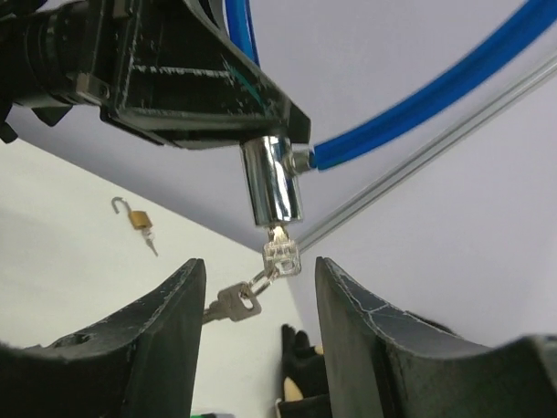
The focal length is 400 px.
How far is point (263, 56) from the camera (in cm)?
63.5
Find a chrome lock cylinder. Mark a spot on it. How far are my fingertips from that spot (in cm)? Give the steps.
Where the fingertips would meet: at (260, 264), depth ~ 15.0 cm
Chrome lock cylinder: at (272, 187), depth ~ 17.7 cm
Forward = object depth - fingertip depth = 17.7 - 15.0 = 2.7 cm
Right of the fingertips ~ 0.5 cm
Down from the fingertips ~ -3.1 cm
Distance = sqrt(forward**2 + right**2 + down**2) = sqrt(2.7**2 + 0.5**2 + (-3.1)**2) = 4.1 cm
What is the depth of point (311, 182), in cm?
88.3
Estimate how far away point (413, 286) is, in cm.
82.3
